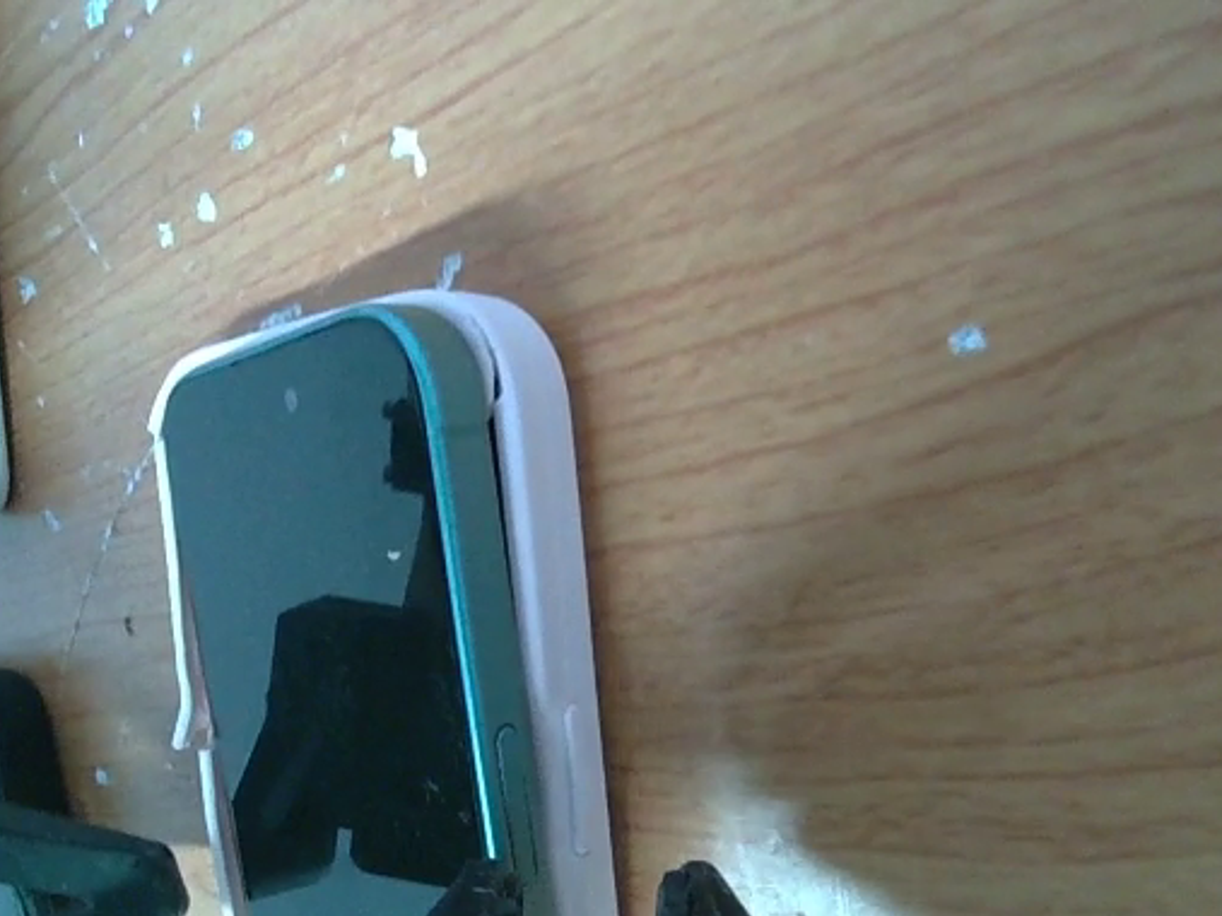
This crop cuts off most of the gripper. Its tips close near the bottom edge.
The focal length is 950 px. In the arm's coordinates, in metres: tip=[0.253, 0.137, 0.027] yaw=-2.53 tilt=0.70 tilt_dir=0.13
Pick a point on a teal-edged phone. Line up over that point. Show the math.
Teal-edged phone: pixel (348, 649)
Spot straight below the gripper: (692, 828)
Offset right in the picture ≈ -0.041 m
Offset up in the picture ≈ 0.019 m
Picture right, in the arm's axes = (cos(yaw), sin(yaw)) = (cos(-2.53), sin(-2.53)) = (-0.819, -0.574)
Picture up, in the arm's axes = (-sin(yaw), cos(yaw)) = (0.574, -0.819)
Move = offset right × picture right + offset up × picture up = -0.041 × (-0.819, -0.574) + 0.019 × (0.574, -0.819) = (0.044, 0.008) m
New position = tip + move = (0.253, 0.137) + (0.044, 0.008) = (0.297, 0.145) m
Length of the move = √(0.044² + 0.008²) = 0.045 m
Already lined up (within 0.02 m)? 0.045 ≥ 0.02, so no
